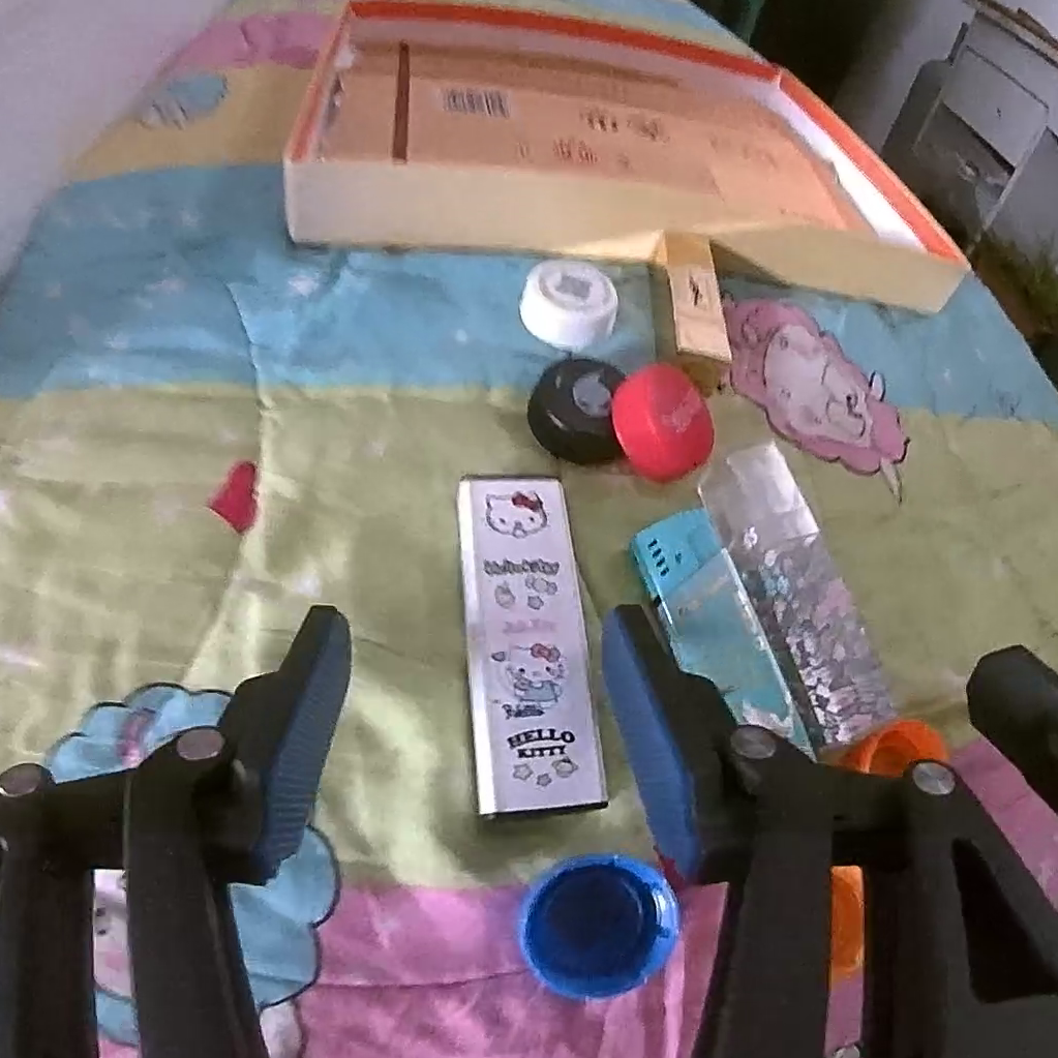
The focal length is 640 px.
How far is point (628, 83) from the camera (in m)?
0.34
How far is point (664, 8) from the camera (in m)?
0.54
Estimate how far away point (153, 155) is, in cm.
23.2
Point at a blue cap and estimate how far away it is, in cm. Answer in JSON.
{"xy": [603, 916], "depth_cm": 9.8}
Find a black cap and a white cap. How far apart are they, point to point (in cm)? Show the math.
Black cap: at (569, 412), depth ≈ 16.2 cm
White cap: at (569, 304), depth ≈ 18.5 cm
Difference in the image plane ≈ 3.4 cm
Depth difference = 18.5 − 16.2 = 2.3 cm
Distance = √(difference in the image plane² + depth difference²) = √(3.4² + 2.3²) = 4.1 cm
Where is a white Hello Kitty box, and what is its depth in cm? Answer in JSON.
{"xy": [523, 608], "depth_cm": 13.1}
